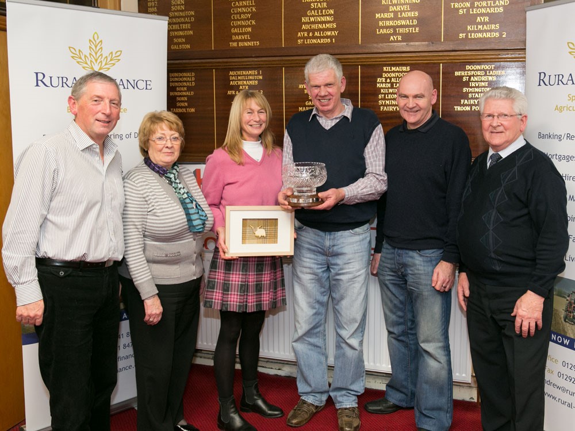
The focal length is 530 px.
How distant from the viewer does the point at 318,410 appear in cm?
307

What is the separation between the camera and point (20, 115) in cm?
264

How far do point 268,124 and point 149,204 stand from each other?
804 millimetres

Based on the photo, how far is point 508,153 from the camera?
2.33 m

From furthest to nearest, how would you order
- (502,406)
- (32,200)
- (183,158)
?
1. (183,158)
2. (502,406)
3. (32,200)

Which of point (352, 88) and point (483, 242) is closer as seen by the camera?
point (483, 242)

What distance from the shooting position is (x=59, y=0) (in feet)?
10.8

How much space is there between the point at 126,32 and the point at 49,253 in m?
1.48

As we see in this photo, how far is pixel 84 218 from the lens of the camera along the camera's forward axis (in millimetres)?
2172

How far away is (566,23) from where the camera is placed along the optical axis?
2.46m

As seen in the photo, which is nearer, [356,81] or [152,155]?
[152,155]

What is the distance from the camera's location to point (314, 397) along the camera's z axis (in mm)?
3037

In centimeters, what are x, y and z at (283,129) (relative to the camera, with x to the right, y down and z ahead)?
(-3, -56, 342)

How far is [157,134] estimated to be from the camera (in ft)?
8.10

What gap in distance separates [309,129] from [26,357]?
1.89 m

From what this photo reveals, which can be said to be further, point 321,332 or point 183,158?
point 183,158

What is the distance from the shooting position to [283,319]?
3.52m

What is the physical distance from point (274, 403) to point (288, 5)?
2.49 meters

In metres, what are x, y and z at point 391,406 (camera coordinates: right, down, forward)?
(0.61, 1.12, 3.09)

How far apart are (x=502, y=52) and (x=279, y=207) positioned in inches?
62.5

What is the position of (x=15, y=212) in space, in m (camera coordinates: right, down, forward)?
(-1.05, -0.01, 2.02)

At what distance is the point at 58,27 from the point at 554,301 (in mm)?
2902

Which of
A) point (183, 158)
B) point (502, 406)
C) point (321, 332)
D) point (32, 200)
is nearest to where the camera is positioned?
point (32, 200)
